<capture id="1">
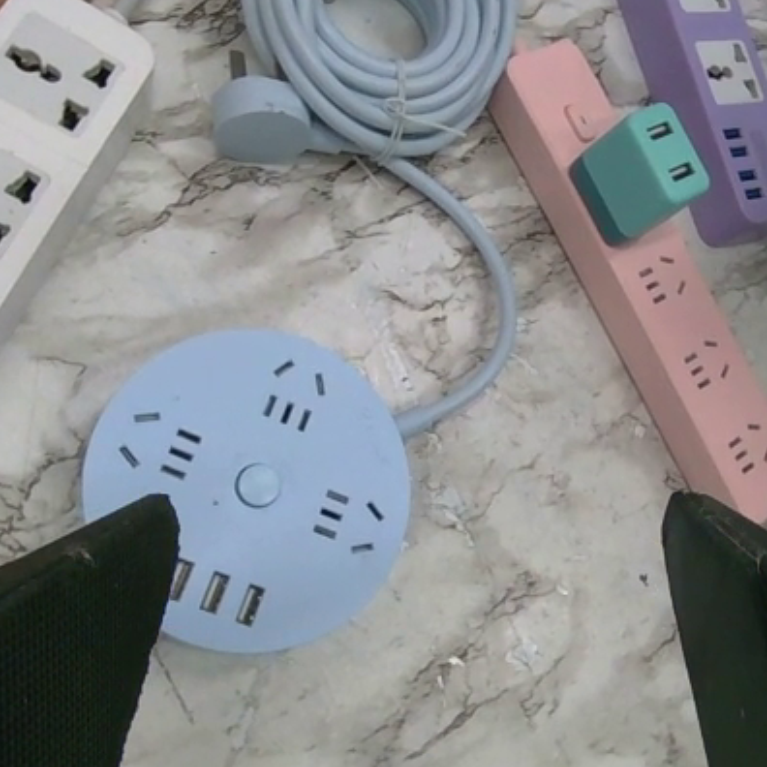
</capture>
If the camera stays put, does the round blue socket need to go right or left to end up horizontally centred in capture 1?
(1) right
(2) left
(1)
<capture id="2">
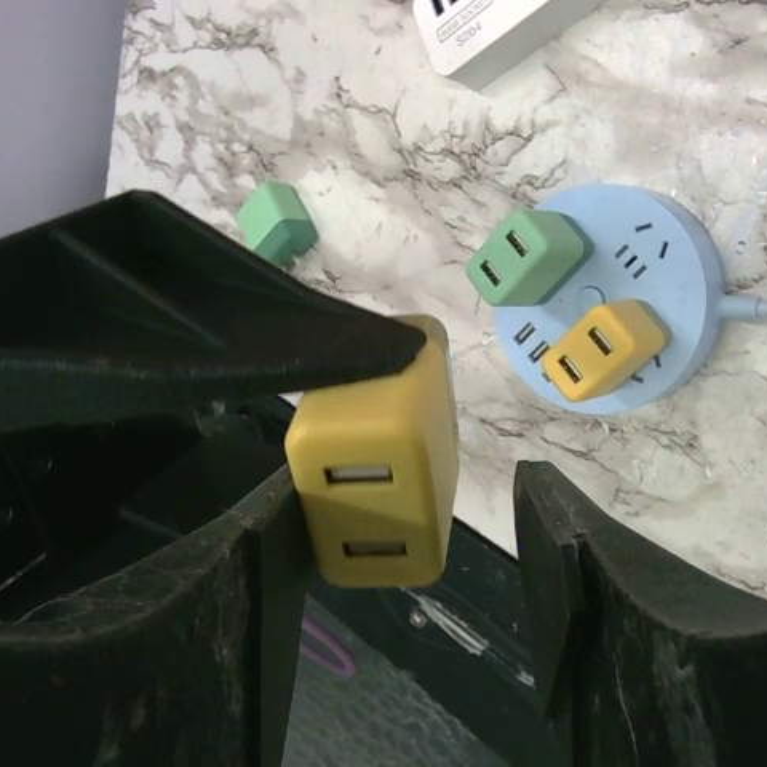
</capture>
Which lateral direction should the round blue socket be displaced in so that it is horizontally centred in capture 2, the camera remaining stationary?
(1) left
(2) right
(1)
